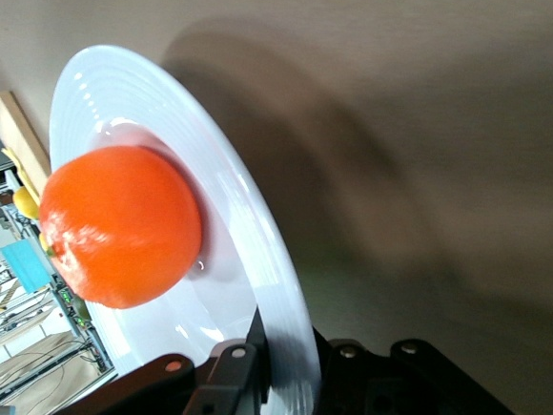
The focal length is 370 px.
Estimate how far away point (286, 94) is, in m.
0.13
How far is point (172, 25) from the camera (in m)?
0.17
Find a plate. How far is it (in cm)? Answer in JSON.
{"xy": [112, 97], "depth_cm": 14.0}
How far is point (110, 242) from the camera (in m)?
0.13
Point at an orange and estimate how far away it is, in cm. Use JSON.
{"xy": [121, 219], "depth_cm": 13.6}
